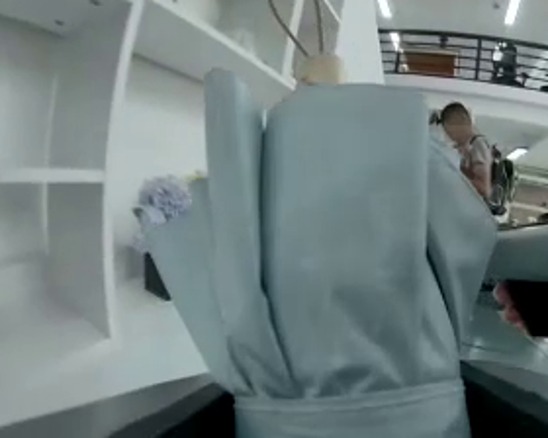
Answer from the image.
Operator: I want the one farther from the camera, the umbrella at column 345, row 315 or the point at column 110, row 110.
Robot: It would be the point at column 110, row 110.
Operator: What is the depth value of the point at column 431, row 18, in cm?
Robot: Around 416.9 centimeters.
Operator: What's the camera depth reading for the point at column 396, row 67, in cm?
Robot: Roughly 403.4 centimeters.
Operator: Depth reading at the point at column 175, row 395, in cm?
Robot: Around 8.0 centimeters.
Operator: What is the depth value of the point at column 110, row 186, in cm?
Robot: The depth is 39.4 centimeters.
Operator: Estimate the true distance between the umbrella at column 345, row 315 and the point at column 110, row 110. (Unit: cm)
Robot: Somewhere around 41.6 centimeters.
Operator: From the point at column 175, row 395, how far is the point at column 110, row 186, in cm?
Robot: 37.9 centimeters or so.
